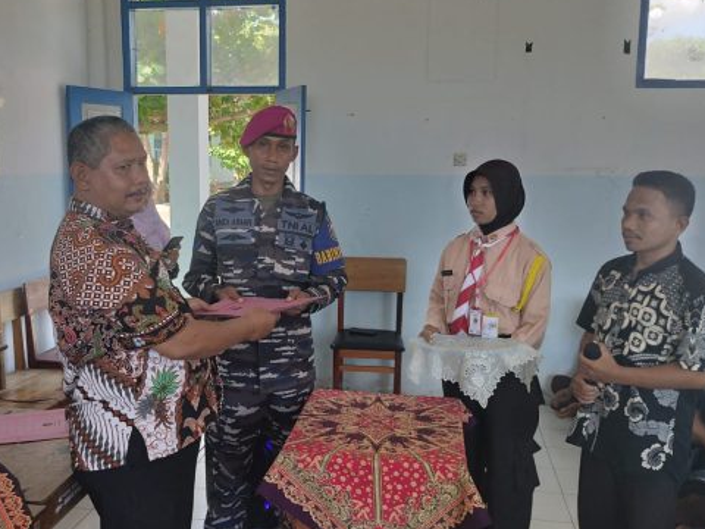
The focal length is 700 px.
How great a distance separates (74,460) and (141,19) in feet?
13.5

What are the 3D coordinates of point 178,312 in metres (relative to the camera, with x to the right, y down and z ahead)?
(-0.39, 0.11, 1.53)

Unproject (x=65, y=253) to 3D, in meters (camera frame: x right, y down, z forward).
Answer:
(-0.64, -0.02, 1.51)

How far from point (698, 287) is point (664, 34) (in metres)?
3.24

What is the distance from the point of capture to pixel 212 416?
1778mm

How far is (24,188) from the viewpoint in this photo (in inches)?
161

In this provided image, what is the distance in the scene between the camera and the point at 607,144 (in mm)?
4806

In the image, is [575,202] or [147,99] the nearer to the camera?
[575,202]

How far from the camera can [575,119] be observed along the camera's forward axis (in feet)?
15.8

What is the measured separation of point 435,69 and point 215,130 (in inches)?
301

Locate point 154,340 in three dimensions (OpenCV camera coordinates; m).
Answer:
(-0.43, 0.16, 1.48)

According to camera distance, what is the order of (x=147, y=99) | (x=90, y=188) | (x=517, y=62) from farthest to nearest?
(x=147, y=99)
(x=517, y=62)
(x=90, y=188)

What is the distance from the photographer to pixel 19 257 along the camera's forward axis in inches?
159

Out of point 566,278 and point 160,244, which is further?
point 566,278

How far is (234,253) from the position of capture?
2.51 m

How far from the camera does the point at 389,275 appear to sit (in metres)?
4.83

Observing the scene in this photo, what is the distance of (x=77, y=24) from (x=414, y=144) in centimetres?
249

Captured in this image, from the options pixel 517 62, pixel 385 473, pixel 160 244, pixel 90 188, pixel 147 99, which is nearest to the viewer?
pixel 90 188

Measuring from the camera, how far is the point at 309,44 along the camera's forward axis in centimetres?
486

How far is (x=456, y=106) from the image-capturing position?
484 centimetres

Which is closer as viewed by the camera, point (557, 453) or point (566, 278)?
point (557, 453)

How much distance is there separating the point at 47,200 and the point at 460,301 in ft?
9.82

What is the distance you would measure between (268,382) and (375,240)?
265cm
